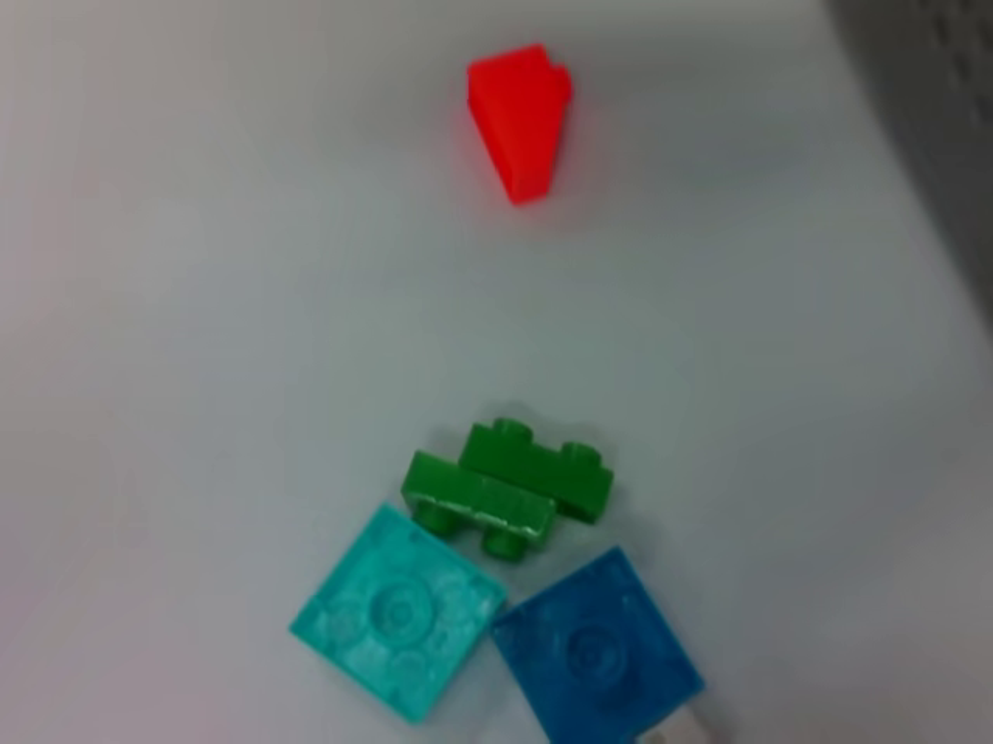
In this image, the depth of the green block at (501,450) is roughly 7.6 inches.
The physical width of the red block at (518,92) comes out to 0.8 inches.
The actual length of the red block at (518,92) is close to 1.3 inches.
The z-distance from the camera to the red block at (518,92) is 8.5 inches.
